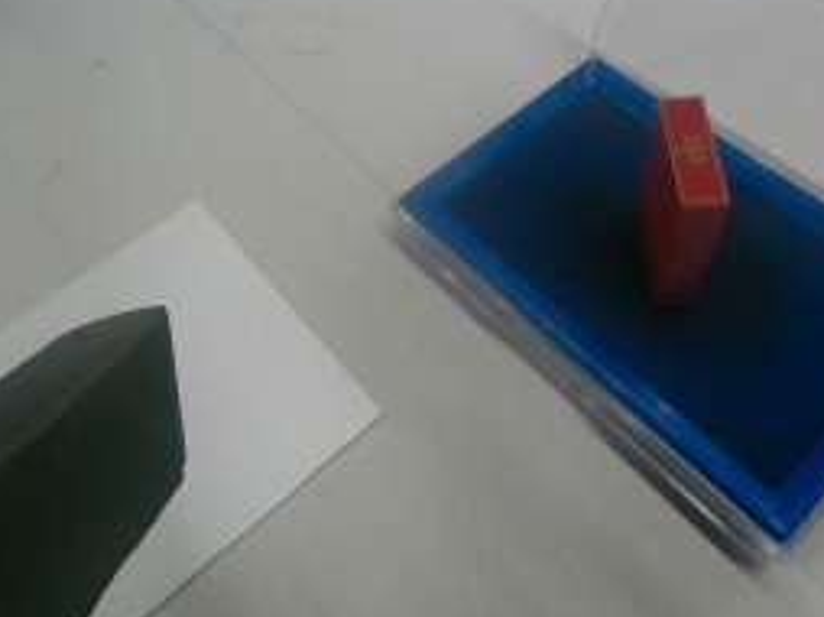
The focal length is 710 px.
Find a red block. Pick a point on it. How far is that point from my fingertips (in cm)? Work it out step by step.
Where the fingertips would meet: pixel (518, 329), depth ≈ 11.2 cm
Red block: pixel (686, 199), depth ≈ 14.9 cm
Ahead = object depth - fingertip depth = 14.9 - 11.2 = 3.7 cm
Right of the fingertips ≈ 3.8 cm
Down from the fingertips ≈ -2.5 cm
Distance = √(ahead² + right² + down²) = √(3.7² + 3.8² + (-2.5)²) = 5.9 cm
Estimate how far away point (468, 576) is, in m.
0.167
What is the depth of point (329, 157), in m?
0.241
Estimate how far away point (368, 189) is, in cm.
23.2
